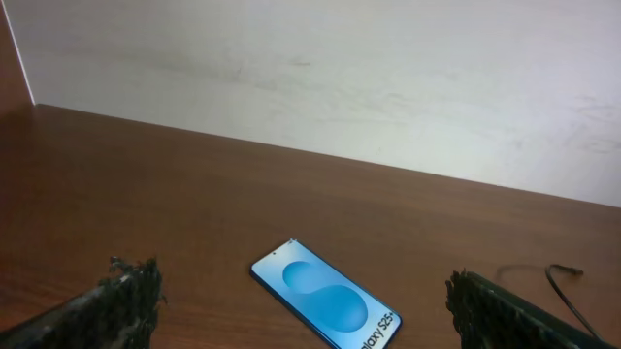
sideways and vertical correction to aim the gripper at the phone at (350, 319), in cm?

Right 4.0 centimetres and down 19.5 centimetres.

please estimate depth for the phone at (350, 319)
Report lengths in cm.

31.3 centimetres.

